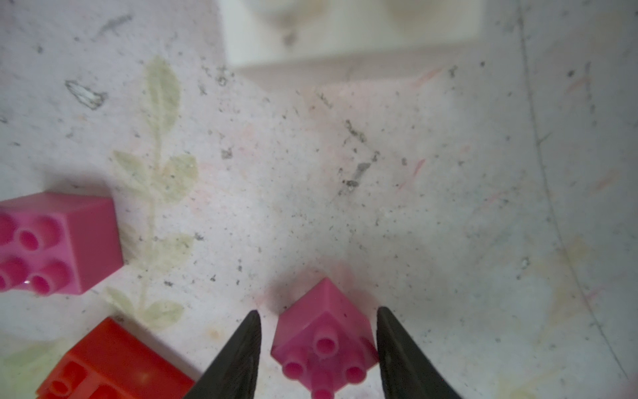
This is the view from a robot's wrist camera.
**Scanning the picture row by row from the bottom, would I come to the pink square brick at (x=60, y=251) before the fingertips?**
No.

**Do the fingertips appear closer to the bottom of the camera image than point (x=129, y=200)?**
Yes.

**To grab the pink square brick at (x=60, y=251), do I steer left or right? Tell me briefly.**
Left for the pink square brick at (x=60, y=251).

